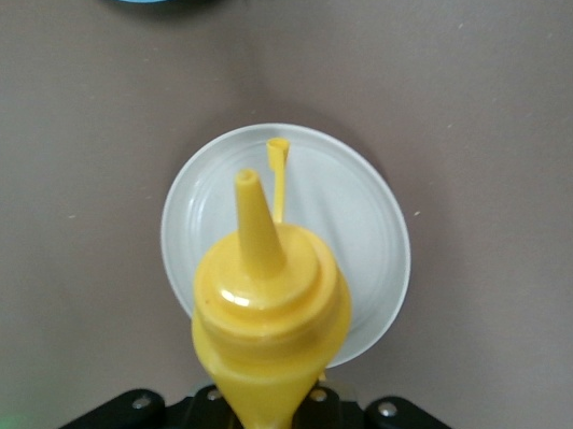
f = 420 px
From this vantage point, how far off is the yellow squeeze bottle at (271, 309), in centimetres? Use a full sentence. The distance from the camera to the yellow squeeze bottle at (271, 309) is 9.8 cm.
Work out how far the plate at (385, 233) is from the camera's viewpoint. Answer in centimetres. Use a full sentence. The distance between the lens and the plate at (385, 233) is 30.5 cm.
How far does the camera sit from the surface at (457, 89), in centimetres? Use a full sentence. The surface at (457, 89) is at a depth of 27.9 cm.
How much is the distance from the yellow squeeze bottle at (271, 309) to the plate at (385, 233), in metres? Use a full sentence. The yellow squeeze bottle at (271, 309) and the plate at (385, 233) are 0.221 m apart.
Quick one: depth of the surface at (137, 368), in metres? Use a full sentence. Relative to the camera, the surface at (137, 368) sits at a depth of 0.434 m.
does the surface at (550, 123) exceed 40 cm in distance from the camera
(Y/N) N.
